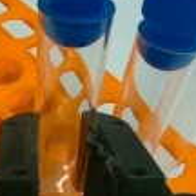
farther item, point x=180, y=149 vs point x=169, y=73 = Point x=180, y=149
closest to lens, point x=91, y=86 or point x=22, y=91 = Point x=91, y=86
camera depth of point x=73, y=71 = 7 cm
